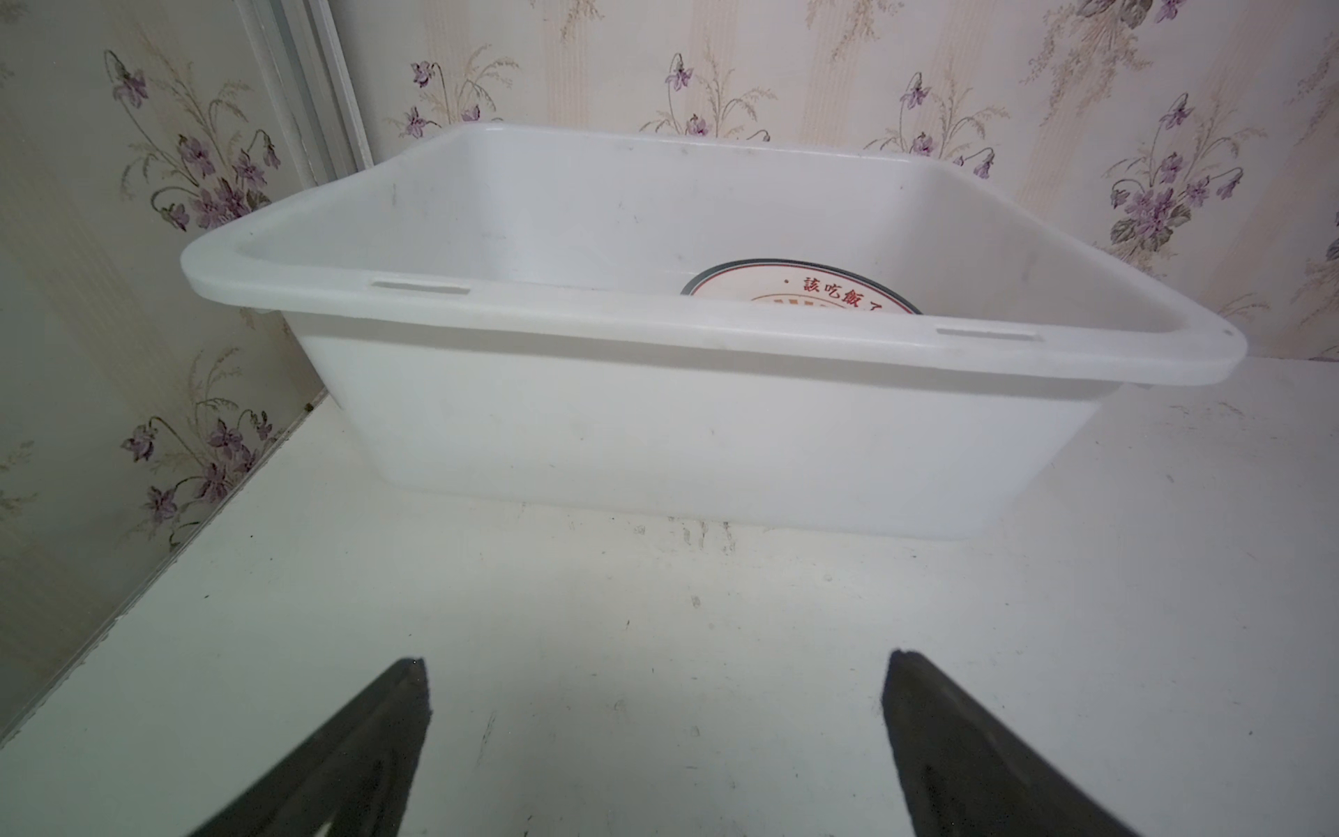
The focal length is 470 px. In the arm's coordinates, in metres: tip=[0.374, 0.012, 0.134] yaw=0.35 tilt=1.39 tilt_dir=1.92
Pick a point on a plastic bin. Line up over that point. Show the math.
Plastic bin: at (621, 423)
Going straight down, the gripper lands: below the image
Offset right in the image ≈ -0.014 m
Offset up in the image ≈ 0.122 m
Image right, in the arm's axes = (cos(yaw), sin(yaw)) = (cos(0.35), sin(0.35)) = (0.939, 0.343)
Image up, in the arm's axes = (-sin(yaw), cos(yaw)) = (-0.343, 0.939)
Move = offset right · image right + offset up · image up = -0.014 · (0.939, 0.343) + 0.122 · (-0.343, 0.939) = (-0.055, 0.110) m
Target = tip + move = (0.374, 0.012) + (-0.055, 0.110) = (0.319, 0.122) m
Distance to move = √((-0.055)² + 0.110²) = 0.123 m
Lined up before moving (within 0.02 m)? 0.123 ≥ 0.02, so no
